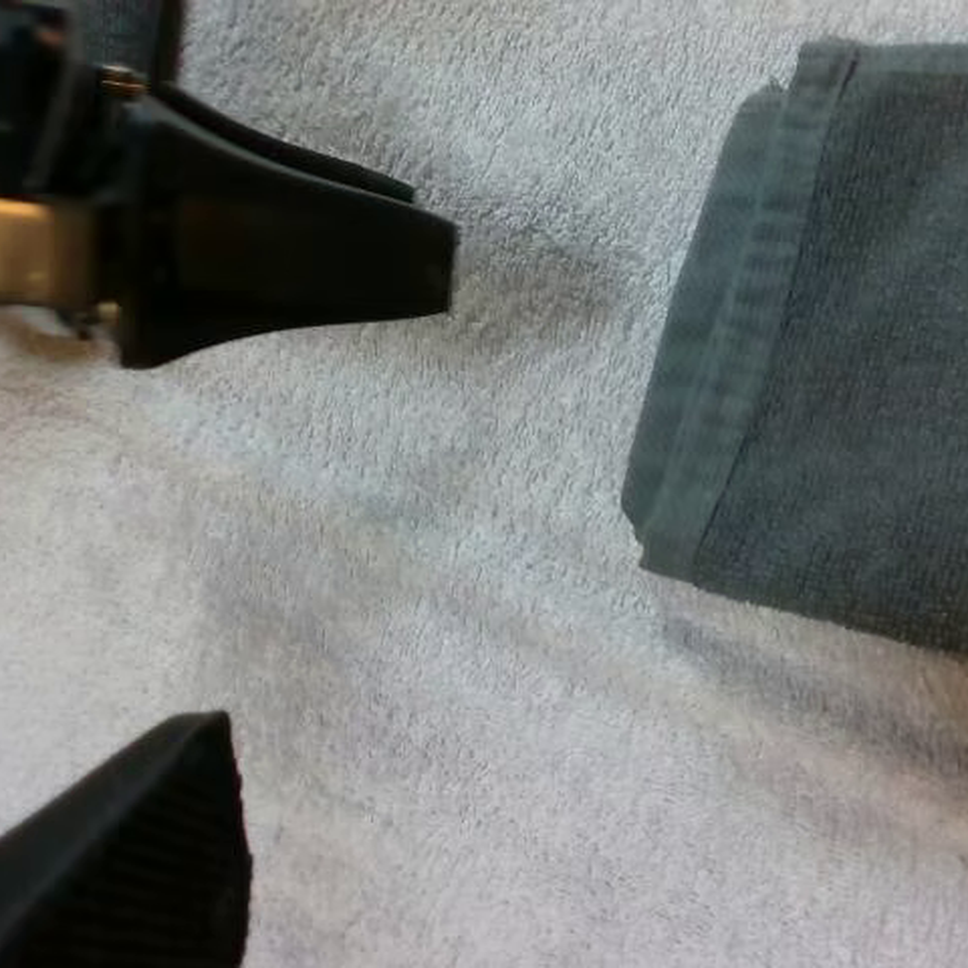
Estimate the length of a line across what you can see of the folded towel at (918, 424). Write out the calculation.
Real span: about 16.1 cm
Edges: (918, 45), (918, 644)
Span in the image = 644 - 45 = 599 px
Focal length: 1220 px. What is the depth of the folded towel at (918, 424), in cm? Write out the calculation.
Depth = focal length * real span / span in the image = 1220 * 16.1 / 599 = 32.8 cm
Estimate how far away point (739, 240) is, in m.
0.34
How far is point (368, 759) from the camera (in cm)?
38.2
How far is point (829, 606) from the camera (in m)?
0.30
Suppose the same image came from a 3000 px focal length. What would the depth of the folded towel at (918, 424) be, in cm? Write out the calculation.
Depth = focal length * real span / span in the image = 3000 * 16.1 / 599 = 80.6 cm
